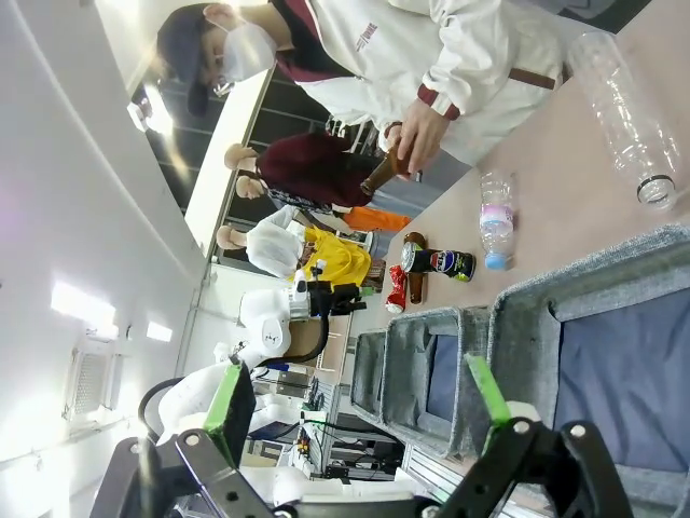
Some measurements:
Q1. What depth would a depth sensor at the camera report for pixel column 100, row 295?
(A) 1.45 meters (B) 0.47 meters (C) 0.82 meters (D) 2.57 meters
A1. D

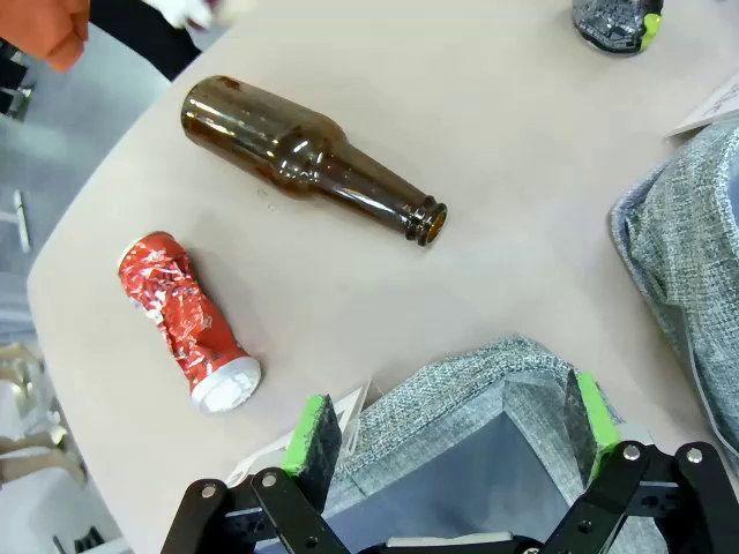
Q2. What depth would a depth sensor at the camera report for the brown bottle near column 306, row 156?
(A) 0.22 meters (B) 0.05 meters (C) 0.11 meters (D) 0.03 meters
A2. A

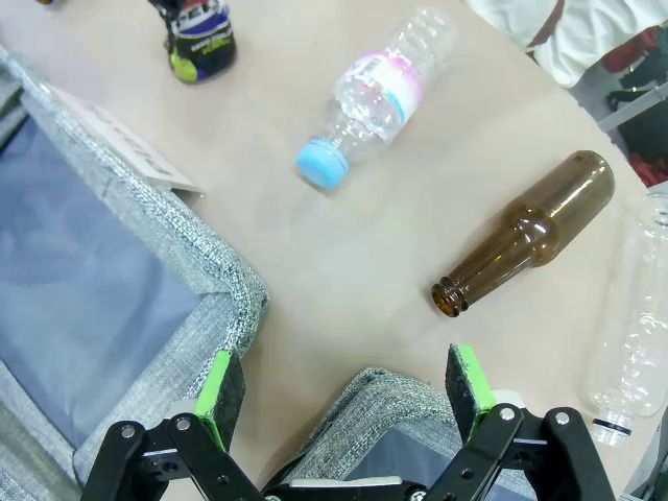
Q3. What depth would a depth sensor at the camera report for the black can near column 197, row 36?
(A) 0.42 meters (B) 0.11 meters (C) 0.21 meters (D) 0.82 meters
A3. C

